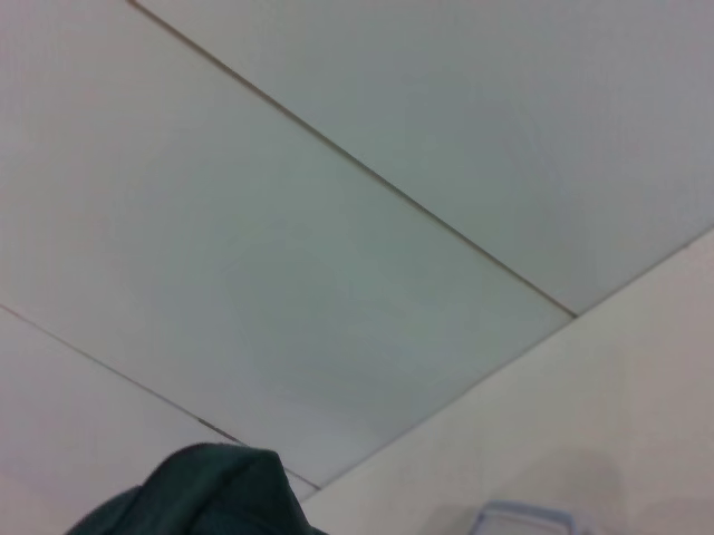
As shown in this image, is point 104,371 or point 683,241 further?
point 104,371

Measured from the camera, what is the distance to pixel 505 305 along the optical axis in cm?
46.7

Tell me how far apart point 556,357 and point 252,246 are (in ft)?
0.744

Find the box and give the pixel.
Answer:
(519, 519)

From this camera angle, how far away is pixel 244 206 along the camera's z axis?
0.461 m

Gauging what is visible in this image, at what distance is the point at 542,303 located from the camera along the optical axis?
45.9 cm

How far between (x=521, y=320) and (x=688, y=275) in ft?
0.382

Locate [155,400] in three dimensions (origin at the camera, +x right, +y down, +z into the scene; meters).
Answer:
(-0.208, 0.131, 0.676)

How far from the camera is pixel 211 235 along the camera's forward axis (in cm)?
49.1

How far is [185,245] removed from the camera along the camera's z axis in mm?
507

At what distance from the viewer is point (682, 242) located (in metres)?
0.397

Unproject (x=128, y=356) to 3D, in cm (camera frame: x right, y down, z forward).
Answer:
(-21.9, 8.1, 63.1)

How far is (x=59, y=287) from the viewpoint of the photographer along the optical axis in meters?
0.584

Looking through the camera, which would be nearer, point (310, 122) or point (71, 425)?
point (310, 122)

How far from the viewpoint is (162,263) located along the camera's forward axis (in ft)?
1.737

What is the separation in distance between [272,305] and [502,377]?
0.186 metres

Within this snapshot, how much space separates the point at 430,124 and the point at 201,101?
0.460ft

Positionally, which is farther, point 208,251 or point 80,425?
point 80,425
